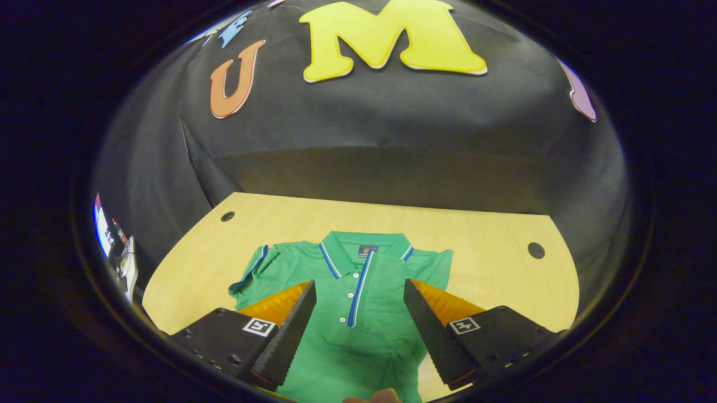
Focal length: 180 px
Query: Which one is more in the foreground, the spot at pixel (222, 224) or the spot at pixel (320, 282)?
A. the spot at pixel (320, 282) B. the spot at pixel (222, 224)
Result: A
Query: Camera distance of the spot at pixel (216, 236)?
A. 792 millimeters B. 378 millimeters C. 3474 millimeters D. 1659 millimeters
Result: B
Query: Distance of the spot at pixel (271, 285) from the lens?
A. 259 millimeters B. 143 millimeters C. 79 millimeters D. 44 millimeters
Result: A
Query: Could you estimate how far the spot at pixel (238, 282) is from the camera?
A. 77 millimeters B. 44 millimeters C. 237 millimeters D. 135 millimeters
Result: C
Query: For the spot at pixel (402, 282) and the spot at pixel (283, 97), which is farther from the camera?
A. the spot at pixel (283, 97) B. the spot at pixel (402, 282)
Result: A
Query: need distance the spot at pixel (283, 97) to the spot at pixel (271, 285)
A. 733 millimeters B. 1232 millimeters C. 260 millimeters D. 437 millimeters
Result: D
